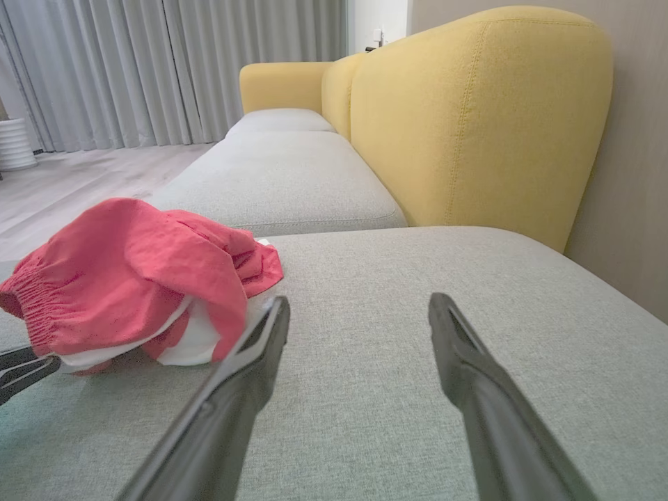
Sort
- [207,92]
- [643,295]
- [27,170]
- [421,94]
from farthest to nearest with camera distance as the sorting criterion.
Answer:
[207,92]
[27,170]
[421,94]
[643,295]

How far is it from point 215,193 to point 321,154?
435 mm

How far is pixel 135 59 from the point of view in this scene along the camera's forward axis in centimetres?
319.3

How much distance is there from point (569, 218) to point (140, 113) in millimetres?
3719

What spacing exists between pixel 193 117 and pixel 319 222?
130.45 inches

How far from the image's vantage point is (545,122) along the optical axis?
0.573m

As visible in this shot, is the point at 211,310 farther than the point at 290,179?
No

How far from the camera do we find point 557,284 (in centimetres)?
35.7

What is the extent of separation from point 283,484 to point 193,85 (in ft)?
12.403

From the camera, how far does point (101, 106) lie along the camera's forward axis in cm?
330.0

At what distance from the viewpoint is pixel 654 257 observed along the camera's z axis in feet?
1.768

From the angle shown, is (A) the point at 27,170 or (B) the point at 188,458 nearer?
(B) the point at 188,458

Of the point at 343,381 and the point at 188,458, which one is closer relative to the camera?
the point at 188,458

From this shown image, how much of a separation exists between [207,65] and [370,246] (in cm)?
351.5

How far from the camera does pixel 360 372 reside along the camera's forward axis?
0.241 metres

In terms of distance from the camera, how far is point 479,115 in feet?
1.872

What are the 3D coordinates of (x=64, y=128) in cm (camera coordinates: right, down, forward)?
(-248.6, -112.4, 331.7)

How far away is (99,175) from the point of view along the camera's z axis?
2443mm

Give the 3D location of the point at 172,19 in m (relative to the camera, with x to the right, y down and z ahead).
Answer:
(-1.384, -1.982, 3.114)

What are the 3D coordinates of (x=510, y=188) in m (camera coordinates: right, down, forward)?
(0.323, -0.113, 0.618)

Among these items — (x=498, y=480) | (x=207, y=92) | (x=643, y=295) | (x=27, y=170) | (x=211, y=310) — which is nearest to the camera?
(x=498, y=480)

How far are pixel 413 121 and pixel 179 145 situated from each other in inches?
126.82

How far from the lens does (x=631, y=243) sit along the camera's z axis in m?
0.579
